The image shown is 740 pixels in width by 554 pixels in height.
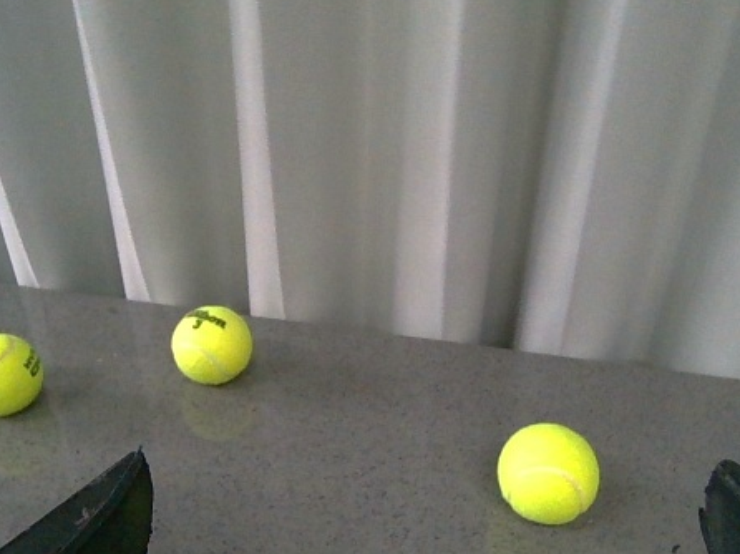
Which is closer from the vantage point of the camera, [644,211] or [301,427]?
[301,427]

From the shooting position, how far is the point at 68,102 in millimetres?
629

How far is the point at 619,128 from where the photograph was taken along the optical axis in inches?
21.24

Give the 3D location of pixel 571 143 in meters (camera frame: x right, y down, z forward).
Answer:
(0.167, -0.110, 0.557)

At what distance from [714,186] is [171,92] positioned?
0.487 m

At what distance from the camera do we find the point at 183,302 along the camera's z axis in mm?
725

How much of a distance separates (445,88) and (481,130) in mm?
47

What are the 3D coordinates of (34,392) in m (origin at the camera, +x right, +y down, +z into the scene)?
(-0.280, 0.096, 0.539)

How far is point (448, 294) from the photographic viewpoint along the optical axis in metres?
0.636

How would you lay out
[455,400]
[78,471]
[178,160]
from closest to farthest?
[78,471]
[455,400]
[178,160]

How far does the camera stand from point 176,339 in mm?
568

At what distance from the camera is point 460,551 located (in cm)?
42.6

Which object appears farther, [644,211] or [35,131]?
[35,131]

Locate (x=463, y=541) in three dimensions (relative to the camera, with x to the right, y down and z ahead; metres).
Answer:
(0.063, 0.179, 0.434)

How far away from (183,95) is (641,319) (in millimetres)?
486

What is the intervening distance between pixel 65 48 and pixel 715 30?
0.545 m

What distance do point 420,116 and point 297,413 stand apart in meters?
0.272

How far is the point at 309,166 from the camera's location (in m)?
0.610

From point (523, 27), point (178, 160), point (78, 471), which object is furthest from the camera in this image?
point (178, 160)

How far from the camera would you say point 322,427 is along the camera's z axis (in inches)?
21.21

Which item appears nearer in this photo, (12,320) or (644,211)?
(644,211)

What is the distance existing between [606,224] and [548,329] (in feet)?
0.382

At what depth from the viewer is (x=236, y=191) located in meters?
0.658
